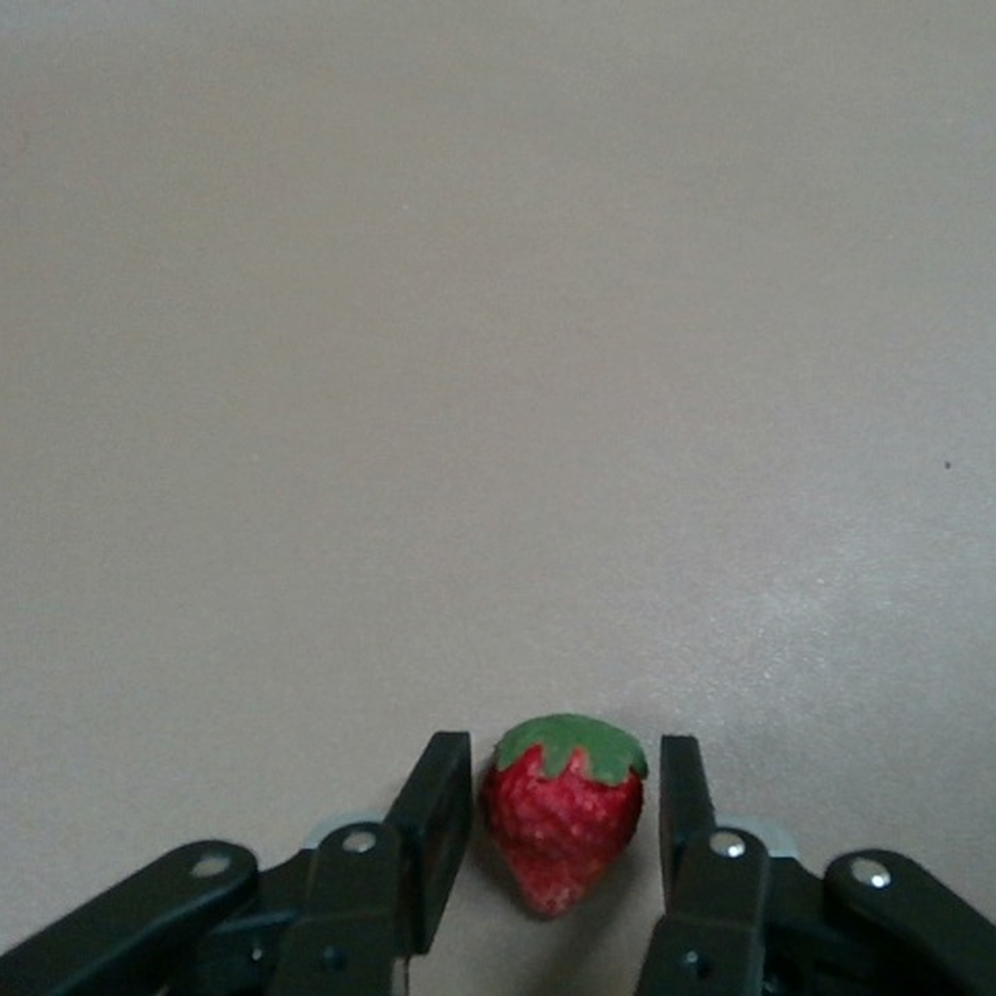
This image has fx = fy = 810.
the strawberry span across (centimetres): 2.9
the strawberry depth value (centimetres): 14.1
